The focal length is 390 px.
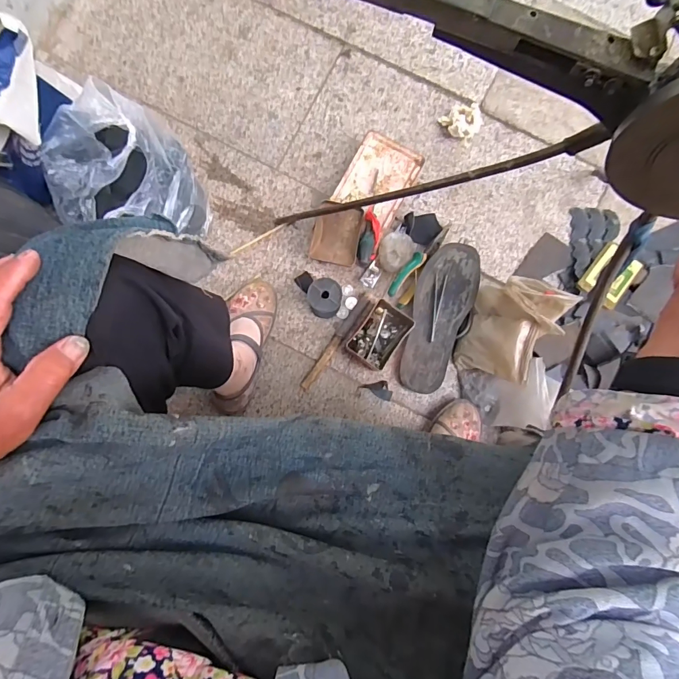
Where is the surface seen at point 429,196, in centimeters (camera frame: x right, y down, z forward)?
(17.8, -28.4, 78.0)

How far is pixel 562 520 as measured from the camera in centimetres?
22.8

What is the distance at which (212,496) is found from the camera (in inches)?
11.72

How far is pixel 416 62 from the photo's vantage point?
796mm

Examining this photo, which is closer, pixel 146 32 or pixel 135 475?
pixel 135 475

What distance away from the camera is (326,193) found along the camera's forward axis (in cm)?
77.9

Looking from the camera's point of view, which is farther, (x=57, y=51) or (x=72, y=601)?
(x=57, y=51)

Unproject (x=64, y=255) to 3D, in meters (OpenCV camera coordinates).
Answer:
(-0.194, -0.059, 0.277)

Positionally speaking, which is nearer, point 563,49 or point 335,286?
point 563,49

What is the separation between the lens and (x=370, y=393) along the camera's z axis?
2.437ft

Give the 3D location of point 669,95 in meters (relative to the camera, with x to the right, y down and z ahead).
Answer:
(0.226, -0.167, 0.270)

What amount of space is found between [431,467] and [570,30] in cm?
34.7

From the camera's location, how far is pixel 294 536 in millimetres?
288

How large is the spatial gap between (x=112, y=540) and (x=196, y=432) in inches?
3.86

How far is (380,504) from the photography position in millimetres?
317

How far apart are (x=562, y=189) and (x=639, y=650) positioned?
31.76 inches

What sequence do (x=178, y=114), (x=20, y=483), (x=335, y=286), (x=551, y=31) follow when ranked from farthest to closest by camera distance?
(x=178, y=114) > (x=335, y=286) > (x=551, y=31) > (x=20, y=483)

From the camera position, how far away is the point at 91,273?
27.6 centimetres

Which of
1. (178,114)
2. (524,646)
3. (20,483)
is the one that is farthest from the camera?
(178,114)

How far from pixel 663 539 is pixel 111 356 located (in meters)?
0.365

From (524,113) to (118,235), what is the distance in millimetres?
826

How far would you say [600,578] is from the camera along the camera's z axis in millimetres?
211

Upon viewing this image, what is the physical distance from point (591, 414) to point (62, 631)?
330 mm
